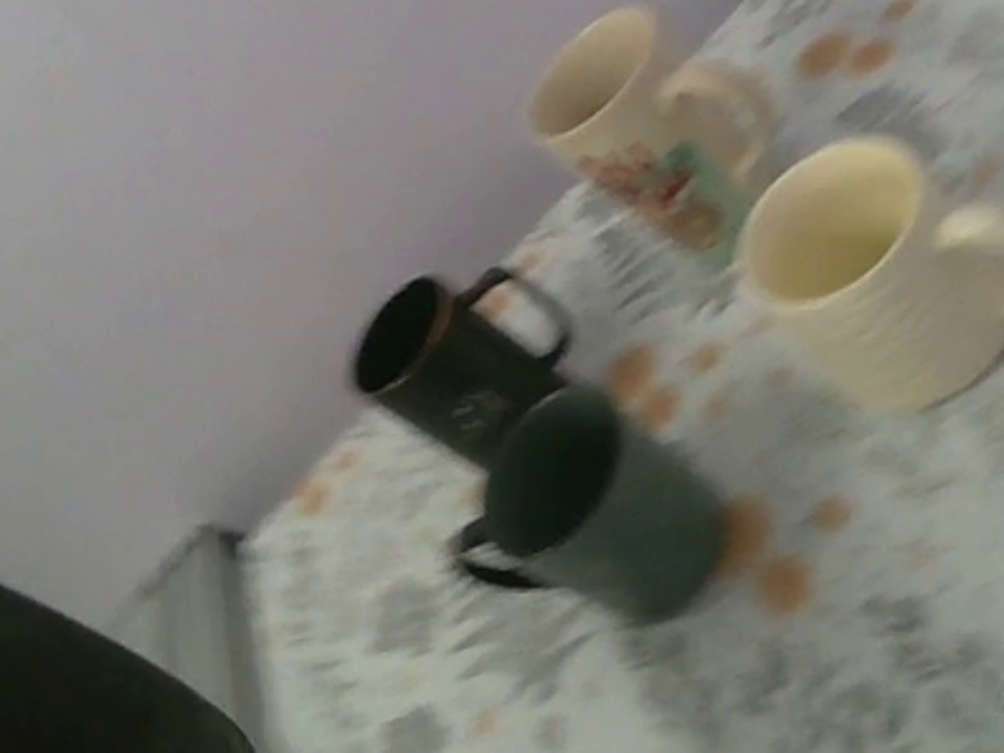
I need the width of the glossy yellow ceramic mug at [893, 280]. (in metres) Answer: 0.120 metres
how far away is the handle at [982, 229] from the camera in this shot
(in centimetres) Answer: 42.8 centimetres
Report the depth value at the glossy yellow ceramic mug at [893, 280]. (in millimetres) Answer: 440 millimetres
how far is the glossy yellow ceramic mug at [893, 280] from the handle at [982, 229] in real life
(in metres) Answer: 0.039 metres
